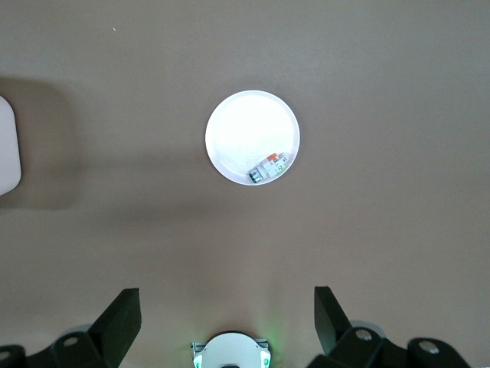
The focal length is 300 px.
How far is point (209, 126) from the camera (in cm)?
57.5
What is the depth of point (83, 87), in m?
0.561
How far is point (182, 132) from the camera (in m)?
0.589
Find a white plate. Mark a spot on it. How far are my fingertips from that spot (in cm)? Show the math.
Where the fingertips would meet: pixel (227, 293), depth ≈ 16.4 cm
White plate: pixel (253, 126), depth ≈ 58.5 cm
Forward = object depth − fingertip depth = 58.5 − 16.4 = 42.1 cm
Right of the fingertips ≈ 2.3 cm
Down from the fingertips ≈ -17.6 cm
Distance = √(forward² + right² + down²) = √(42.1² + 2.3² + (-17.6)²) = 45.7 cm
